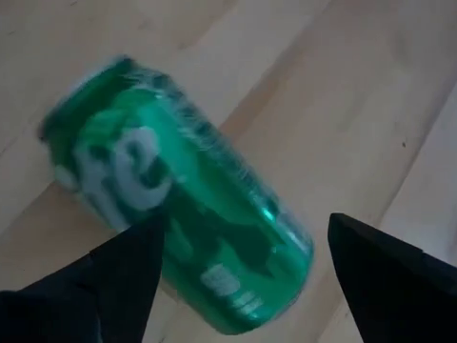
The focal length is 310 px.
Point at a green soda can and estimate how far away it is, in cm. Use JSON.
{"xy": [145, 160], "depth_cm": 11.0}
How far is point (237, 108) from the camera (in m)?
0.199
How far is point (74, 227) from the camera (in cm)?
15.8
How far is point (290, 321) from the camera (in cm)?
19.7
